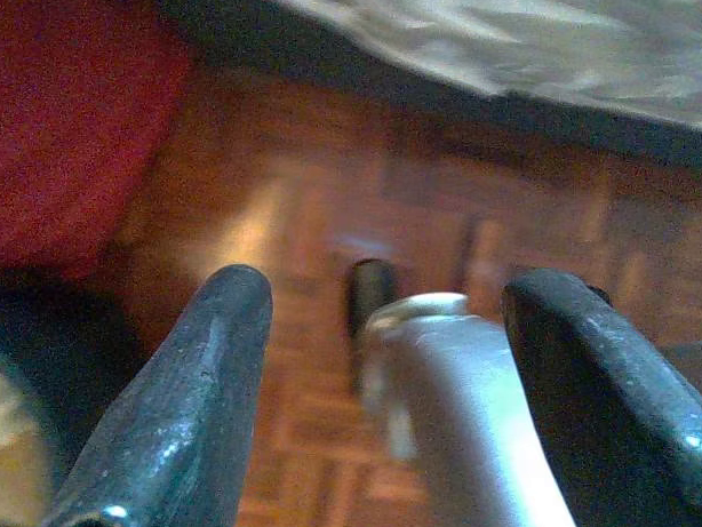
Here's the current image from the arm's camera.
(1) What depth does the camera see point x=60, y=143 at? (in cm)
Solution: Roughly 43.4 cm from the viewpoint.
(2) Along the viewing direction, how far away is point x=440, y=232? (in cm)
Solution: About 65.5 cm.
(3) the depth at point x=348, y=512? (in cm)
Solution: 67.4 cm.
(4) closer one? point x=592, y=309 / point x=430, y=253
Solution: Going with point x=592, y=309.
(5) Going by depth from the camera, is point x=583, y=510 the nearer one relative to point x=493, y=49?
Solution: yes
